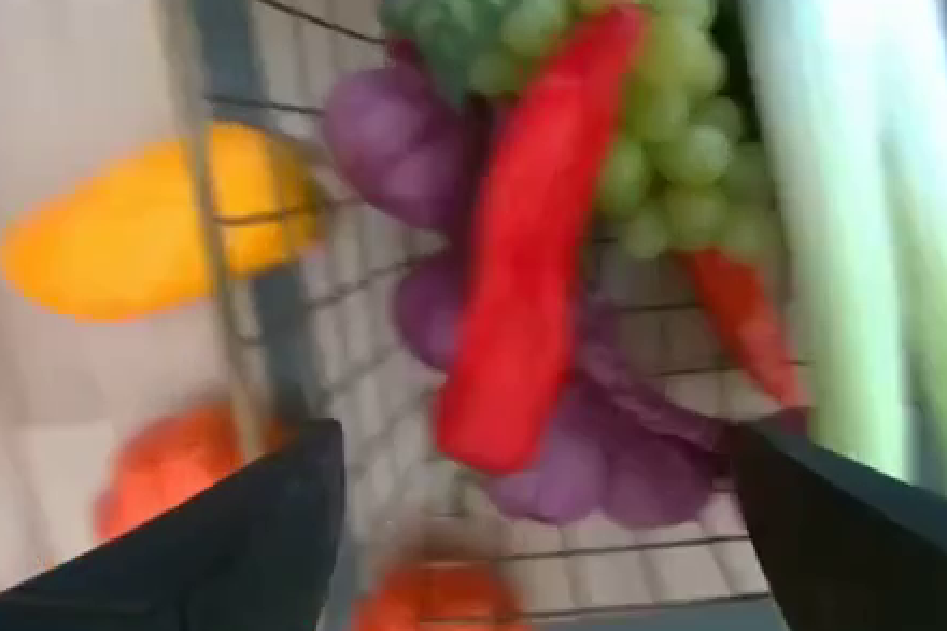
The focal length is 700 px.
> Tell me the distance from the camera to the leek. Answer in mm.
About 177 mm.
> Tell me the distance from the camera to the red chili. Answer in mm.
About 171 mm.
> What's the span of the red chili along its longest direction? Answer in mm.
About 119 mm.
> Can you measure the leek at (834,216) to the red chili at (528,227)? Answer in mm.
About 79 mm.
